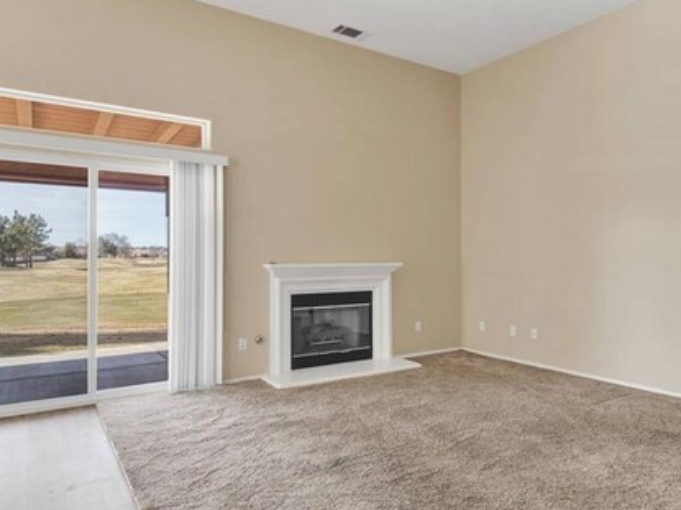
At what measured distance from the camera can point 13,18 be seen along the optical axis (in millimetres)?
4241

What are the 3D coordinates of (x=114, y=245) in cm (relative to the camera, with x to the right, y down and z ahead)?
(-200, -10, 477)

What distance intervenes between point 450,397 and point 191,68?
3.89m

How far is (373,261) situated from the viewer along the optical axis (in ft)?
19.4

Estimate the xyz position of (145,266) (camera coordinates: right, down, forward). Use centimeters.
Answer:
(-178, 10, 492)

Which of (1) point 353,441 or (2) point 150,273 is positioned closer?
(1) point 353,441

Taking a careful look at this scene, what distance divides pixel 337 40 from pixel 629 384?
4731 mm

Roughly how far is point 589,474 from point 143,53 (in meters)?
4.84

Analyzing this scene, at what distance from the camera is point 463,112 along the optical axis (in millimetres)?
6516

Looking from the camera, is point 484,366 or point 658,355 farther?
point 484,366

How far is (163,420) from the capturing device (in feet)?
13.3

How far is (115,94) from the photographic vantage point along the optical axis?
4.60 m

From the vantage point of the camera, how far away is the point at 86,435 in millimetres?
3874

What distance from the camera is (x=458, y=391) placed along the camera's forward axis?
455 cm

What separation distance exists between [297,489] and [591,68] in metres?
4.68

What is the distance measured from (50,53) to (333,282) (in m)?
3.30

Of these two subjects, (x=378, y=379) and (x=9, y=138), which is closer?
(x=9, y=138)

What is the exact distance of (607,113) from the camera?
15.2 feet

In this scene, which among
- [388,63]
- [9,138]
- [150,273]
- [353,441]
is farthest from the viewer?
[388,63]

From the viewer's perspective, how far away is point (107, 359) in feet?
17.1

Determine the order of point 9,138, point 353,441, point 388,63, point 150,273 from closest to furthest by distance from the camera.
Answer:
1. point 353,441
2. point 9,138
3. point 150,273
4. point 388,63

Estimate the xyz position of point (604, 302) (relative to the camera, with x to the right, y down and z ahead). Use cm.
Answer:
(263, 47, 468)

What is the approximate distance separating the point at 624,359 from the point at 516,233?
1.85 meters
